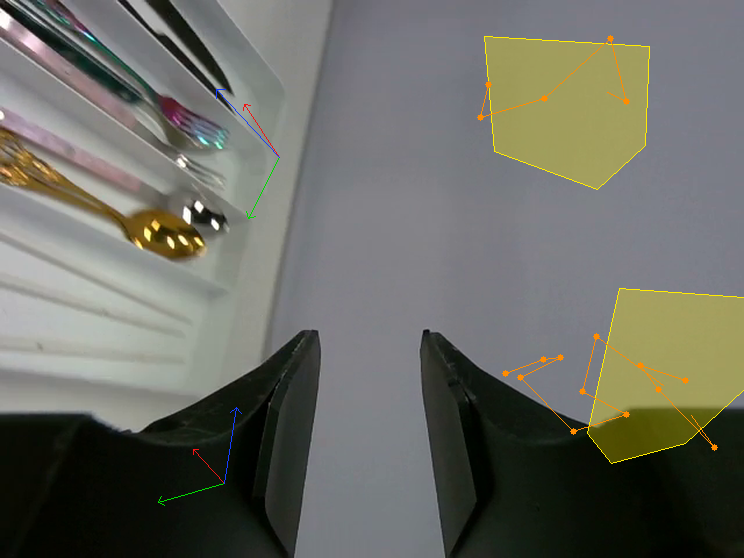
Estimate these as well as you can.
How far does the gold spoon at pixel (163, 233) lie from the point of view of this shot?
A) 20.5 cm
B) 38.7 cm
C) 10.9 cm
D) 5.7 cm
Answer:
B
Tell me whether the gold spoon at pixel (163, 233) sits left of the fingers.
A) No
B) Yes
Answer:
B
